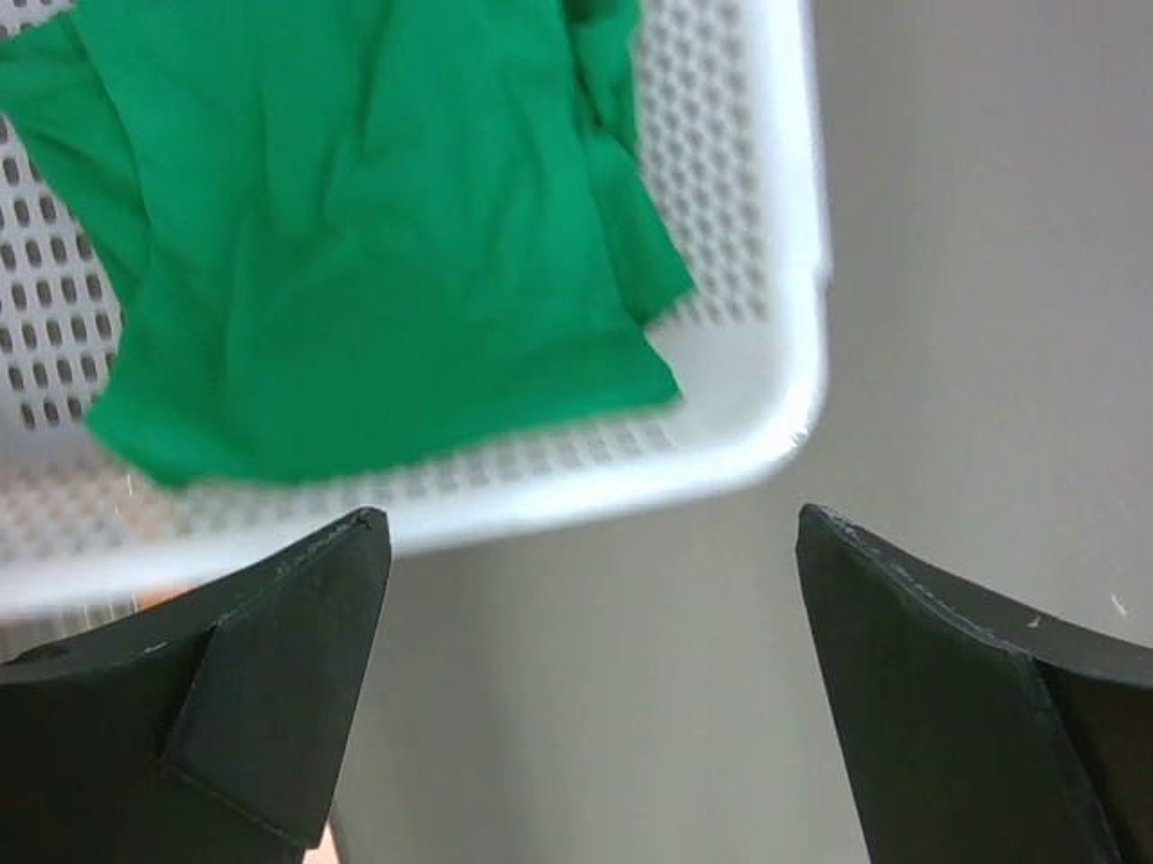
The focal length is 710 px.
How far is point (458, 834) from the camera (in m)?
0.35
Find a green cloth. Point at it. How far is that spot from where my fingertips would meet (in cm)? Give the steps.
Where the fingertips would meet: at (590, 523), depth ~ 14.9 cm
Green cloth: at (370, 216), depth ~ 26.4 cm
Ahead = object depth - fingertip depth = 26.4 - 14.9 = 11.5 cm
Right of the fingertips ~ -8.2 cm
Down from the fingertips ~ -10.1 cm
Straight-line distance = sqrt(ahead**2 + right**2 + down**2) = sqrt(11.5**2 + (-8.2)**2 + (-10.1)**2) = 17.4 cm
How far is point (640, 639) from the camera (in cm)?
34.3
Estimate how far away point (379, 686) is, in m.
0.33
